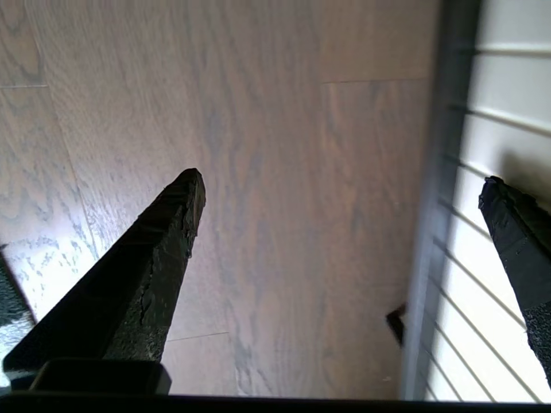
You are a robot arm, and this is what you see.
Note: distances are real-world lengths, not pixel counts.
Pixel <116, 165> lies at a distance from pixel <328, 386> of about 46 centimeters.
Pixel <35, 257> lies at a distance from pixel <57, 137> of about 14 centimeters.
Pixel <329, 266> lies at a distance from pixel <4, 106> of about 39 centimeters.
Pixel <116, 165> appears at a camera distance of 40 centimeters.
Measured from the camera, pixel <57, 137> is 39 centimeters away.
